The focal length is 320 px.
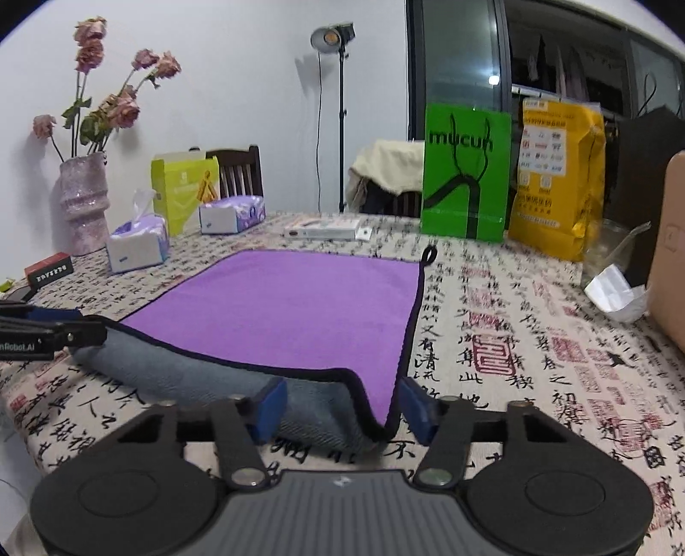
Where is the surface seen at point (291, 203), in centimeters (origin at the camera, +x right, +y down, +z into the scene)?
(-29.8, -57.1, 167.2)

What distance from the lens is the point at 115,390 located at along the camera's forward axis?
0.625 ft

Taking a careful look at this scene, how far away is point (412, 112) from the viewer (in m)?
1.743

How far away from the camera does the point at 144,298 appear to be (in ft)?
1.108

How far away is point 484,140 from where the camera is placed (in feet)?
1.631

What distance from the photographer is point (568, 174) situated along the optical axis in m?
0.438

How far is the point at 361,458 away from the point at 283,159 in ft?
5.382

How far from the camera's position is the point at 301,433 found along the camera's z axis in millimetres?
163

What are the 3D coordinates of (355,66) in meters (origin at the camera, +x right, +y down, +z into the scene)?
(0.061, -1.461, 1.527)

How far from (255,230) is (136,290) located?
327 mm

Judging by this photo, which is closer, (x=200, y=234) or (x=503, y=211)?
(x=503, y=211)

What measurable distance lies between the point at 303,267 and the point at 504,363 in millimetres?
274

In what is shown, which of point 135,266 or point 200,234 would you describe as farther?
point 200,234

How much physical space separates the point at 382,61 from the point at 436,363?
6.711 feet

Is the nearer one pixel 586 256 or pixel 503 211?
pixel 586 256

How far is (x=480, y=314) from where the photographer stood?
0.305m

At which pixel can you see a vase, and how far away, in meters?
[84, 200], 0.512 meters

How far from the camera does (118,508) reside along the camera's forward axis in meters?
0.037
